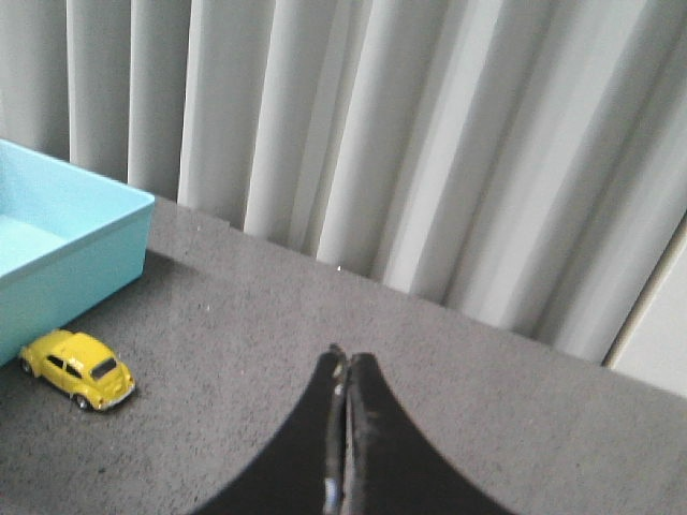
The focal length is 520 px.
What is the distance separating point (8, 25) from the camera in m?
0.795

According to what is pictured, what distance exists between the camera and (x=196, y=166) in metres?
0.793

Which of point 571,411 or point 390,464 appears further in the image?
point 571,411

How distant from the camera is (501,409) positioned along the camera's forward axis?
22.49 inches

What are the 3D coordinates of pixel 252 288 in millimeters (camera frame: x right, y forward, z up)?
(-121, 671, -54)

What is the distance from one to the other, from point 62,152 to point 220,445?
0.683 meters

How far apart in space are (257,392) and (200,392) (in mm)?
54

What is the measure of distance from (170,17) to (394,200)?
40.5 centimetres

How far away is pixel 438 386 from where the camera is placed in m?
0.582

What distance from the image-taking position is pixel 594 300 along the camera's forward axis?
0.675 metres

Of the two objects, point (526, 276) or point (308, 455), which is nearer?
point (308, 455)

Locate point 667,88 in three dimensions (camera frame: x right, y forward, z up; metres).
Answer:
(0.351, 0.581, 0.173)

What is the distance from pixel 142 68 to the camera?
2.499 ft

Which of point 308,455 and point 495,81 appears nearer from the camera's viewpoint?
point 308,455

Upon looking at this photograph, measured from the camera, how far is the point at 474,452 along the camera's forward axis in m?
0.511

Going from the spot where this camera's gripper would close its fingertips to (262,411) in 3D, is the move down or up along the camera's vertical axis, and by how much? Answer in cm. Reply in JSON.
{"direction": "down", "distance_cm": 12.5}

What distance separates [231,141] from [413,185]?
0.288 m

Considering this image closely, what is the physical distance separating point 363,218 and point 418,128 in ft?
0.483

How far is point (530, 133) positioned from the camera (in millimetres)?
631

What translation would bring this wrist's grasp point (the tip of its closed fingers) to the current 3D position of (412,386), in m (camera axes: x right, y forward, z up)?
(0.071, 0.457, -0.122)

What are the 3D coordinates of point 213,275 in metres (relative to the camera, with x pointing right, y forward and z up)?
(-0.173, 0.679, -0.038)

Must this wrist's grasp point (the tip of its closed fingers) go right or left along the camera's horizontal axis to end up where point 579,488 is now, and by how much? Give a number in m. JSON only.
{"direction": "right", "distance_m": 0.217}

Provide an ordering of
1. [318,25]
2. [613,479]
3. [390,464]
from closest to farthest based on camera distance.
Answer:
[390,464]
[613,479]
[318,25]

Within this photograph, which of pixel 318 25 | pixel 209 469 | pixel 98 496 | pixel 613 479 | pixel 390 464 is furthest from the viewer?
pixel 318 25

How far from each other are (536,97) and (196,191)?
50.2 centimetres

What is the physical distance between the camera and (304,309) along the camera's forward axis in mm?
656

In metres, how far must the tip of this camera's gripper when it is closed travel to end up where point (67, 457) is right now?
0.397
